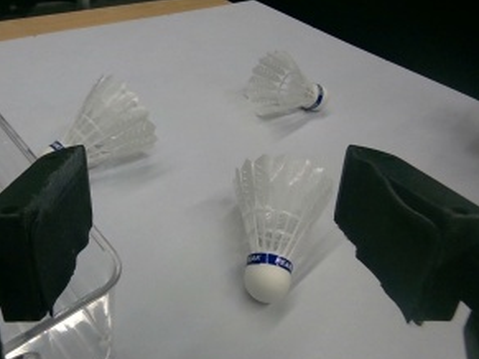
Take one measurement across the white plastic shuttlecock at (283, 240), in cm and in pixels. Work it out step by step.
Physical size ≈ 8.2 cm
Endpoints: (283, 155), (283, 297)
Size in pixels = 297 - 155 = 142 px
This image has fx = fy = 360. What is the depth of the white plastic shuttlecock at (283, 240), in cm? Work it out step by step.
Distance = focal length · physical size / size in pixels = 360 · 8.2 / 142 = 20.8 cm
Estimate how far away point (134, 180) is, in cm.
26.2
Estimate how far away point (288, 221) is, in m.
0.205
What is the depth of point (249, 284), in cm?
19.8
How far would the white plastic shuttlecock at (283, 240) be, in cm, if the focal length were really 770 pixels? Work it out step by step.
Distance = focal length · physical size / size in pixels = 770 · 8.2 / 142 = 44.5 cm
